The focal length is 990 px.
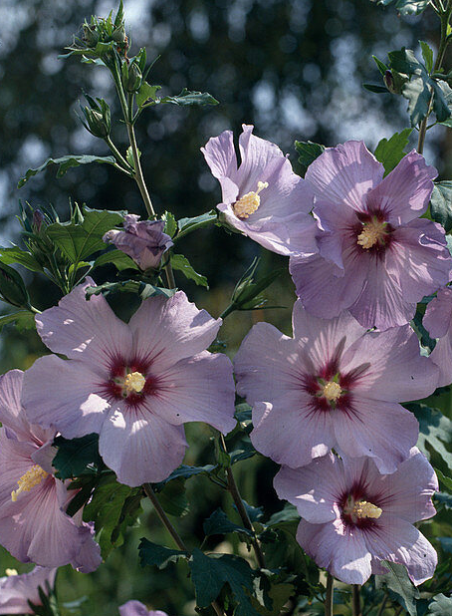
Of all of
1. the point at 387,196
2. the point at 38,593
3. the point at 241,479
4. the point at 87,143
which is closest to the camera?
the point at 387,196

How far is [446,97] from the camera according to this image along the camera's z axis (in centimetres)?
58

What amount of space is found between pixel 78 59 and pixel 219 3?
5678 mm

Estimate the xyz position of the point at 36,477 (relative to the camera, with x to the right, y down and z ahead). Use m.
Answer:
(-0.11, 0.10, 0.58)

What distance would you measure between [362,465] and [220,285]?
16.9ft

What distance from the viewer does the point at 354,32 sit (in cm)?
606

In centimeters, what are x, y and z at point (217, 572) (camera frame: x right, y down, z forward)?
(0, 15, 56)

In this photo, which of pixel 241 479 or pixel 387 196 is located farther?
pixel 241 479

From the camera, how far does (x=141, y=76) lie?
1.98ft

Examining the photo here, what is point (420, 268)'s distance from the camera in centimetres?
54

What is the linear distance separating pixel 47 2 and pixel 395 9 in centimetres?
606

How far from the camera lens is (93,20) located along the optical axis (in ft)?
2.02

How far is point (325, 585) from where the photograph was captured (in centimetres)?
67

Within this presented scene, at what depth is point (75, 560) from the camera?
59 cm

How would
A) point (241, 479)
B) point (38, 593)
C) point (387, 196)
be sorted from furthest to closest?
point (241, 479)
point (38, 593)
point (387, 196)

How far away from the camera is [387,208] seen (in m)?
0.55

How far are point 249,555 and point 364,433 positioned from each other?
47cm

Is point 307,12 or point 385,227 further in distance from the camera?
point 307,12

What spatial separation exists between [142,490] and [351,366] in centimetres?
14

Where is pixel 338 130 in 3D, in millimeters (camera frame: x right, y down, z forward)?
(678, -1073, 6004)

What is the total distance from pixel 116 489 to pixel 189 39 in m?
5.79

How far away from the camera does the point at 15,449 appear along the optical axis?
61 centimetres

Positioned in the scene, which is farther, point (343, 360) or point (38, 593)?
point (38, 593)
